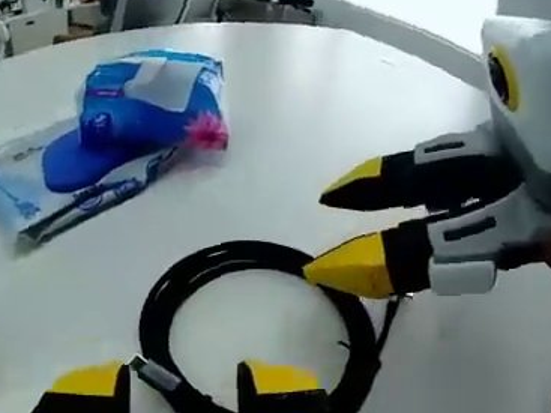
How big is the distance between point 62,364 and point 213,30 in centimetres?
101.7

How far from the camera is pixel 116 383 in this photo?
77mm

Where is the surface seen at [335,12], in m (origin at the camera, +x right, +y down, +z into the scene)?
(0.550, -1.453, 2.092)

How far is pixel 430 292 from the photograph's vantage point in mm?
219

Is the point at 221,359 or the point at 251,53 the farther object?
the point at 251,53

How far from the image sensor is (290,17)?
2.028m

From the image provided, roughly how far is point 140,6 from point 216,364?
1482 millimetres

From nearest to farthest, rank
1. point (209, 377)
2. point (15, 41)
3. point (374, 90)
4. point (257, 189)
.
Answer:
1. point (209, 377)
2. point (257, 189)
3. point (374, 90)
4. point (15, 41)

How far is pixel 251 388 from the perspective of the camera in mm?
85

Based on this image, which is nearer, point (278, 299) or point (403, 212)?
point (278, 299)

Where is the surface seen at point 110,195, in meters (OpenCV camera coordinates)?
(-0.124, -0.009, 0.217)

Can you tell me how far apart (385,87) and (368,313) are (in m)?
0.602

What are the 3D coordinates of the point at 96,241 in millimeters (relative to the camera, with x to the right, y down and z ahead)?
(-122, 24, 193)

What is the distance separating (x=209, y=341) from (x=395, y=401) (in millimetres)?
116

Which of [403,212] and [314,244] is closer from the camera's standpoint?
[314,244]

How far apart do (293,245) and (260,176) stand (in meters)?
0.085

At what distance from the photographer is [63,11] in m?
2.097

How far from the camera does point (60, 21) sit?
6.969 ft

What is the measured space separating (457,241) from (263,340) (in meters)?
0.114

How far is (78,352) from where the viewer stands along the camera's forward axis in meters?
0.132

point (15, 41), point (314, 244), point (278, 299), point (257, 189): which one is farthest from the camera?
point (15, 41)

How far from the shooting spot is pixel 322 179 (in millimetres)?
305

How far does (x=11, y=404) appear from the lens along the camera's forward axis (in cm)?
9.5
